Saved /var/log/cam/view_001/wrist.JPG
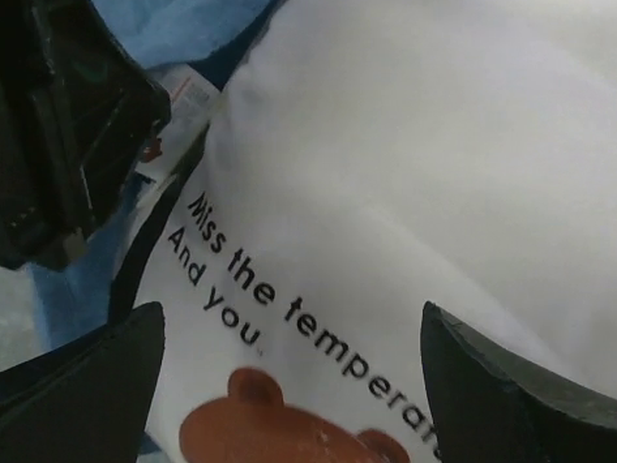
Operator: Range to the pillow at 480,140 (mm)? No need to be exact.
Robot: about 162 mm
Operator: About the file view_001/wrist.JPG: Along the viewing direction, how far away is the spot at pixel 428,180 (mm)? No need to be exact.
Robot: about 164 mm
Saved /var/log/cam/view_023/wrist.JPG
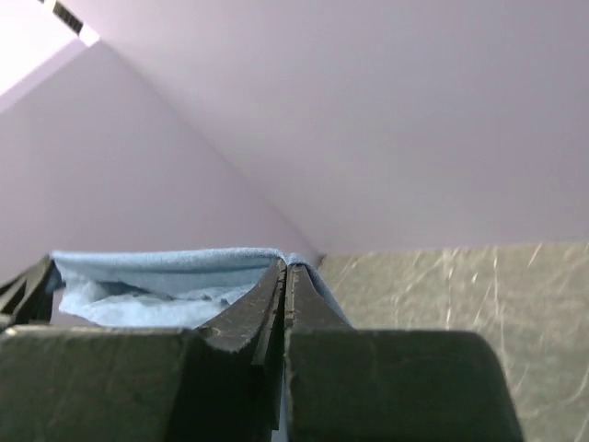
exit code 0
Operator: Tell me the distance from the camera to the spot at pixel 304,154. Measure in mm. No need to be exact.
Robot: about 875 mm
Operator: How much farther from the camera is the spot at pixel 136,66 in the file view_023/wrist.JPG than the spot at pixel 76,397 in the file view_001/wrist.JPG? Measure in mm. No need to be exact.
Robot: 797 mm
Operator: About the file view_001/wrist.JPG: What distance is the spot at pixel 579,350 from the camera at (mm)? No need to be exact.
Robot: about 154 mm
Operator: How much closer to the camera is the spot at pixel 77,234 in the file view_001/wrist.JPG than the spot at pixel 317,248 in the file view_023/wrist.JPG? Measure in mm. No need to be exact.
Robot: 1095 mm
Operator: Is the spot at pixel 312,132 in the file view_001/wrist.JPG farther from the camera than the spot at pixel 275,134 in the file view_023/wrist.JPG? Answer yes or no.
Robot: no
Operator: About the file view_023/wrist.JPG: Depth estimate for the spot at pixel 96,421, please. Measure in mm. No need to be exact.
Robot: about 29 mm
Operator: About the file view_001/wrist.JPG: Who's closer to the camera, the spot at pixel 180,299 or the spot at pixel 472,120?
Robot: the spot at pixel 472,120
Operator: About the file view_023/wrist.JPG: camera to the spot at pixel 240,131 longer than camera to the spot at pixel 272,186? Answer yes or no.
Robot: no
